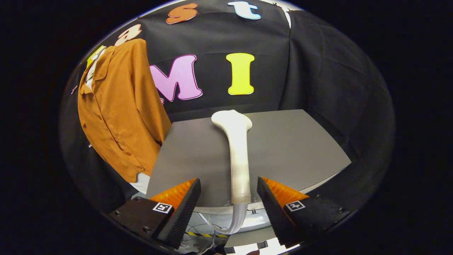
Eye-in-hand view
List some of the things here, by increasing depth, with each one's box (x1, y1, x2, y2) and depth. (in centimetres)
pink letter M: [150, 55, 202, 102]; 54.8 cm
yellow letter I: [226, 53, 254, 95]; 57.0 cm

